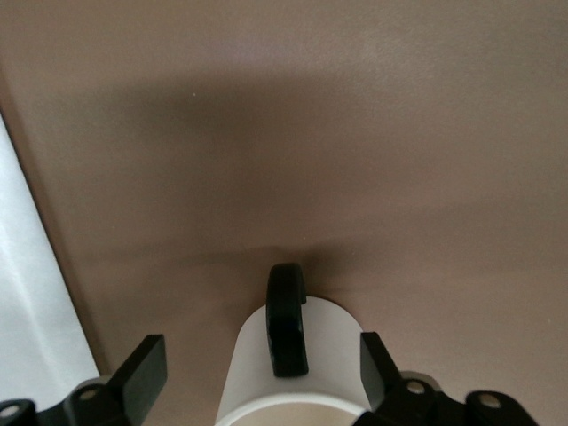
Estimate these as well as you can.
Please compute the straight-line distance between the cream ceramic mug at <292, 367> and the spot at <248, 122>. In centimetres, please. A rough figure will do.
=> 13 cm
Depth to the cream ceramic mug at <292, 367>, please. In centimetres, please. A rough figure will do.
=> 15 cm
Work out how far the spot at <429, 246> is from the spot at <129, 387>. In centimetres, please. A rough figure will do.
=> 17 cm
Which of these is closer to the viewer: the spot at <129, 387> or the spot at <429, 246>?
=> the spot at <129, 387>
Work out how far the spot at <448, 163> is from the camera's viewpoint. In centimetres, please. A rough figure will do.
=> 19 cm
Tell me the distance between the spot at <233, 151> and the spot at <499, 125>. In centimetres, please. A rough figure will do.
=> 15 cm
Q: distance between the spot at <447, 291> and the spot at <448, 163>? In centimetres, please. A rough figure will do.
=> 8 cm
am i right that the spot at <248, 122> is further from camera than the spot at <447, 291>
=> nope
